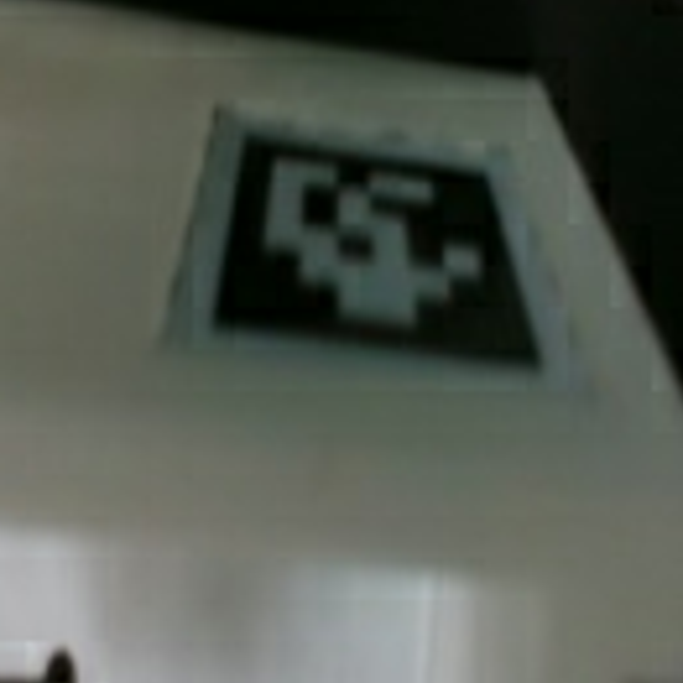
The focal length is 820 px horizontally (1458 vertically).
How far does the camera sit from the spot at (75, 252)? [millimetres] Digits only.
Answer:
54
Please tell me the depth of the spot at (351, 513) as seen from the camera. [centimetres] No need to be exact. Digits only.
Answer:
4
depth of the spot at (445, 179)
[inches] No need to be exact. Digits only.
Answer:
3
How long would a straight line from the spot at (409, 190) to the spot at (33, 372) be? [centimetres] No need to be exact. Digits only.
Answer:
3
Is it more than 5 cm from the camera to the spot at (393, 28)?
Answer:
yes
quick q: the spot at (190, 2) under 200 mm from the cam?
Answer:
yes
